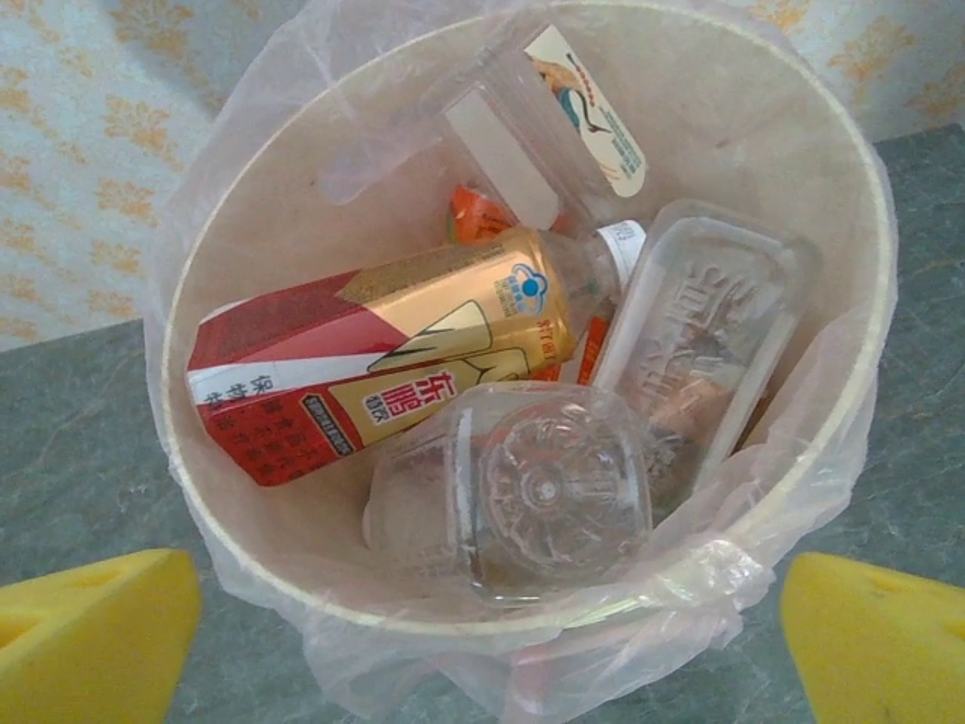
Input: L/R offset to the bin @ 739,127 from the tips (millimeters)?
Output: Looks like 105 mm right.
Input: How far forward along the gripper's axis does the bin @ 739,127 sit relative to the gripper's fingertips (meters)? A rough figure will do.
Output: About 0.19 m, forward only.
